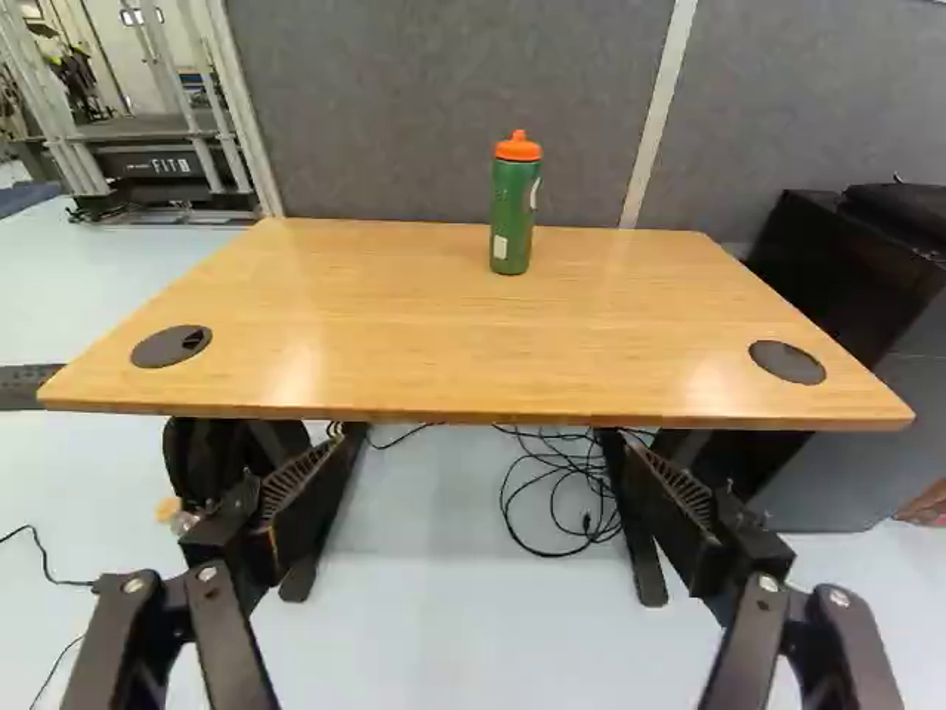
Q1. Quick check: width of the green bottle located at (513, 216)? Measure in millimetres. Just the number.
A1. 71

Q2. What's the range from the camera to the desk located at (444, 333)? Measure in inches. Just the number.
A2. 19.6

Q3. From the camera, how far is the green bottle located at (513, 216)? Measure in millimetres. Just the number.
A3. 565

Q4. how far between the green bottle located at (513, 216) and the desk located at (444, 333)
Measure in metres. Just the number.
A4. 0.229

